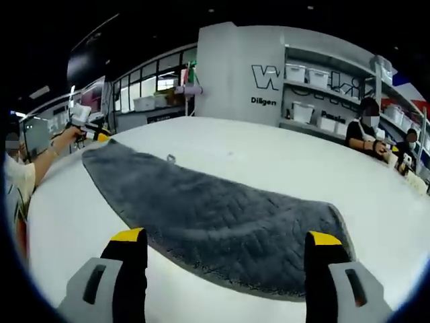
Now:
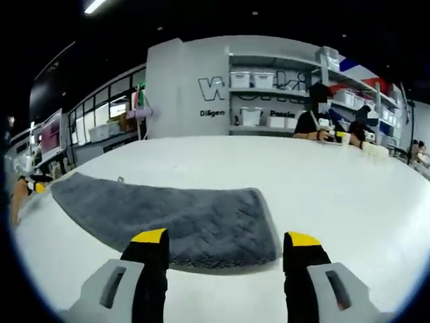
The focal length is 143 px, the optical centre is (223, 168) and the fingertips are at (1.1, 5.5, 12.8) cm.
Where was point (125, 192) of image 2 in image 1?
[182, 179]
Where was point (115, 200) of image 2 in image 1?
[168, 187]
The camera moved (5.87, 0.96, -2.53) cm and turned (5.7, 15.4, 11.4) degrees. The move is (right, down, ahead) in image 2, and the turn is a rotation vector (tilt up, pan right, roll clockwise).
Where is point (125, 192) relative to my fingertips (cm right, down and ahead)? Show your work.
In image 1: (182, 179)
Lens distortion: too large to triangulate
Estimated depth ≈ 25.0 cm
Right of the camera ≈ -20.9 cm
Down from the camera ≈ 5.3 cm
Offset = (right, down, depth) - fingertips = (-20.9, 5.3, 25.0) - (1.1, 5.5, 12.8) = (-22.0, -0.2, 12.2) cm
Would the fingertips close on that exact spot? no
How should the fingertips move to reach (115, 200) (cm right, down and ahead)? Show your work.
In image 1: (168, 187)
Lens distortion: too large to triangulate
Estimated depth ≈ 22.5 cm
Right of the camera ≈ -22.1 cm
Down from the camera ≈ 6.6 cm
Offset = (right, down, depth) - fingertips = (-22.1, 6.6, 22.5) - (1.1, 5.5, 12.8) = (-23.2, 1.1, 9.7) cm
Would the fingertips close on that exact spot? no
